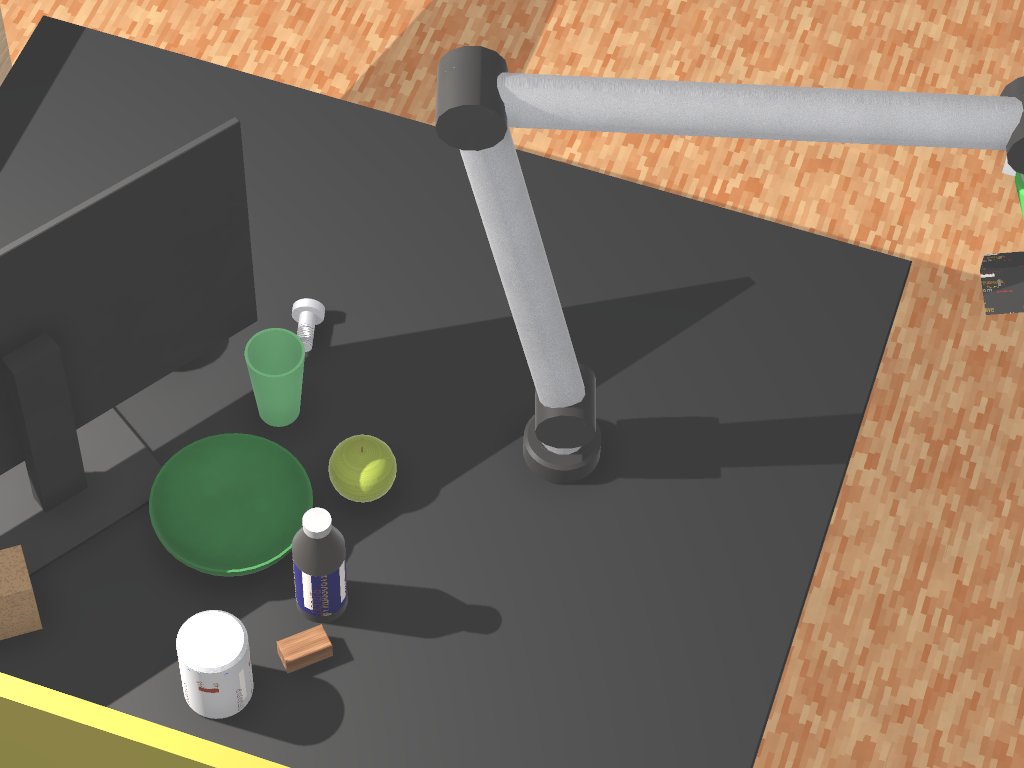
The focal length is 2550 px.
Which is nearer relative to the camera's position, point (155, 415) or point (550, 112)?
point (550, 112)

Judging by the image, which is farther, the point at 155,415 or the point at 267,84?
the point at 267,84

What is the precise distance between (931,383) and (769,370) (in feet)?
3.85

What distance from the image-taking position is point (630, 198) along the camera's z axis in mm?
3107

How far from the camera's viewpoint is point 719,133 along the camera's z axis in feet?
7.88

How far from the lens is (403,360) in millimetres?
2961

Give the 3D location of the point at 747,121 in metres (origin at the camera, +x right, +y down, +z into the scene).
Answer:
(0.221, -0.246, 2.391)

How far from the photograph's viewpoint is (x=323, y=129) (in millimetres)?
3153

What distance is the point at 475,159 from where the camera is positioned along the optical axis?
2428 mm

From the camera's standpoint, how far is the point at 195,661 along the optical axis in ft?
8.55

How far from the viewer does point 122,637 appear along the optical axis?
9.005 ft

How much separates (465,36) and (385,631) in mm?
1925

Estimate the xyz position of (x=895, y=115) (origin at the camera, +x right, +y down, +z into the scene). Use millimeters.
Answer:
(361, -253, 2400)

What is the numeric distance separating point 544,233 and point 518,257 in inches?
20.58

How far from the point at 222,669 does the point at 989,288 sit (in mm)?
878

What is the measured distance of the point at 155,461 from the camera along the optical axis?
9.384ft

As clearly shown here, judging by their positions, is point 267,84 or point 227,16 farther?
point 227,16
